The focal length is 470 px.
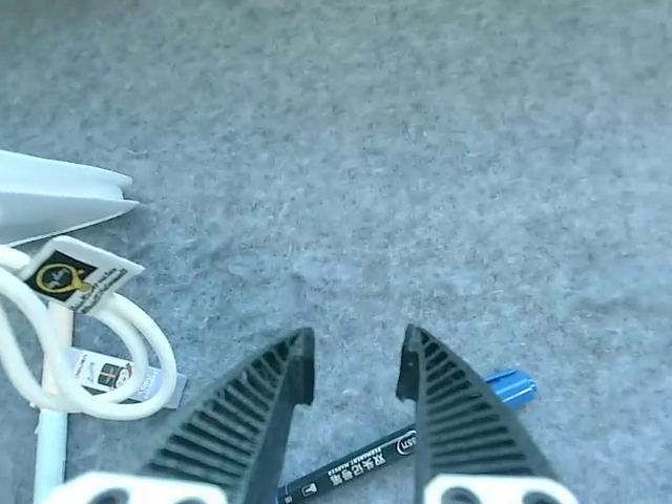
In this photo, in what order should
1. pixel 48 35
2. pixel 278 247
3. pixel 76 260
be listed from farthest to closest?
pixel 48 35, pixel 278 247, pixel 76 260

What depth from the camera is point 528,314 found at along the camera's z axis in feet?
0.70

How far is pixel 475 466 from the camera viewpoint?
8.2 cm

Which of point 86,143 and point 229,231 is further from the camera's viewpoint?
point 86,143

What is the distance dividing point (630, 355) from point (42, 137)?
36.0 centimetres

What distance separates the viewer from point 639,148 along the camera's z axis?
0.23 meters

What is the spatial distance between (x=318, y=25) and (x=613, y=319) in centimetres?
24.1

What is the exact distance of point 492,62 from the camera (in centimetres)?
26.9

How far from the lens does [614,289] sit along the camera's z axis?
209mm

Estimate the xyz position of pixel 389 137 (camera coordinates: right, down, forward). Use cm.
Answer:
(2.3, -6.4, 26.2)

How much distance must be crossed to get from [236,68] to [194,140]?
0.184ft

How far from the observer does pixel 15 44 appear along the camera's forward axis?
0.36 meters

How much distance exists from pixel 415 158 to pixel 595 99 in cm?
9.8

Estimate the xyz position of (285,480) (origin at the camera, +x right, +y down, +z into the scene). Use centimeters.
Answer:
(-2.7, 9.9, 20.6)

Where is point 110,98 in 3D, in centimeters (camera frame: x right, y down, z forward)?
(-15.7, -10.2, 31.4)

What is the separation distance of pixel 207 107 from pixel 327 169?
9.4 centimetres

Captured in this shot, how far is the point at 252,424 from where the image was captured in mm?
93

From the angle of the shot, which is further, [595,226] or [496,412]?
[595,226]

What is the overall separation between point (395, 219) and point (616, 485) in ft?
0.48

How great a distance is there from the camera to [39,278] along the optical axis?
0.15 metres

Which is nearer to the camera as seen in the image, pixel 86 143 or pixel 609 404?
pixel 609 404

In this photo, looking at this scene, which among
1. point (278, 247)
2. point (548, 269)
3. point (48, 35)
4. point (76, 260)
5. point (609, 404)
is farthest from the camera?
point (48, 35)

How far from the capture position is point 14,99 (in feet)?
1.09
